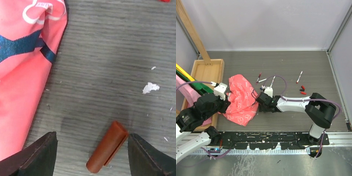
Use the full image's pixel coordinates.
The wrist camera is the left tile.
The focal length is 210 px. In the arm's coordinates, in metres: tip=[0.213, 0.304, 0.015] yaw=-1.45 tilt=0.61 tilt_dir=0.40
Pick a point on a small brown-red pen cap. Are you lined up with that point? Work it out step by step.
Small brown-red pen cap: at (106, 147)
Where the gripper would land if lowered vertically: (93, 134)
Offset right in the image ≈ 0.011 m
Offset up in the image ≈ -0.006 m
Image right, in the arm's axes = (cos(yaw), sin(yaw)) = (cos(-1.45), sin(-1.45)) = (0.121, -0.993)
Image up, in the arm's axes = (-sin(yaw), cos(yaw)) = (0.993, 0.121)
Move = offset right × image right + offset up × image up = 0.011 × (0.121, -0.993) + (-0.006) × (0.993, 0.121) = (-0.005, -0.012) m
Target = tip + move = (0.213, 0.304) + (-0.005, -0.012) = (0.208, 0.292) m
Length of the move = √((-0.005)² + (-0.012)²) = 0.013 m
Lined up (within 0.02 m)? 0.013 < 0.02, so yes
